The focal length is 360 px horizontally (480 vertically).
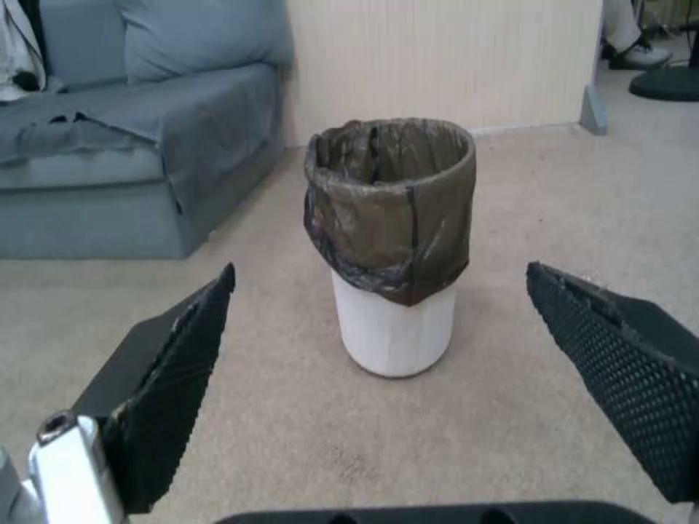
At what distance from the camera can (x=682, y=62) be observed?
1.895 m

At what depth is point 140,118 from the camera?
791 millimetres

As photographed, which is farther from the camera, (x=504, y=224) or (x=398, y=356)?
(x=504, y=224)

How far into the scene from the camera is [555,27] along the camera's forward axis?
127.7 centimetres

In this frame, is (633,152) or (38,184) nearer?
(38,184)

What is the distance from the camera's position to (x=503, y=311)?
0.601m

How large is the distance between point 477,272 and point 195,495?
561 millimetres

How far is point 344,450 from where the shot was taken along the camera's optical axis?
0.444 m

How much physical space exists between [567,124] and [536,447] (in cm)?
128.6

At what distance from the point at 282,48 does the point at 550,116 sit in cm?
107.5

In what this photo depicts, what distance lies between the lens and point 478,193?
101.4cm

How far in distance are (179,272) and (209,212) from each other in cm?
18.2

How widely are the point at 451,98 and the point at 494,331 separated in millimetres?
1056

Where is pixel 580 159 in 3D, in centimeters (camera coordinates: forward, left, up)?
(111.5, -74.0, 25.6)

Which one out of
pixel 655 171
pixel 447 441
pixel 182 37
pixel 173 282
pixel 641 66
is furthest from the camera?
pixel 641 66

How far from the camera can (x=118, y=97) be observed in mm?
1122

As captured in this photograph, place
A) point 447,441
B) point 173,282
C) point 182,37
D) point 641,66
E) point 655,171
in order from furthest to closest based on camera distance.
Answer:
1. point 641,66
2. point 182,37
3. point 655,171
4. point 173,282
5. point 447,441

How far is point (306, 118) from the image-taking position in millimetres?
1550

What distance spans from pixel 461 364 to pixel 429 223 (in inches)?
7.28

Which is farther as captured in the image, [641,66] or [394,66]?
[641,66]

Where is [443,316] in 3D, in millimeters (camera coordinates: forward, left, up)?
(522, -142, -55)

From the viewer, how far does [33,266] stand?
3.325 ft

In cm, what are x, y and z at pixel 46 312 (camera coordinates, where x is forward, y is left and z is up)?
(80.4, 68.5, -7.9)
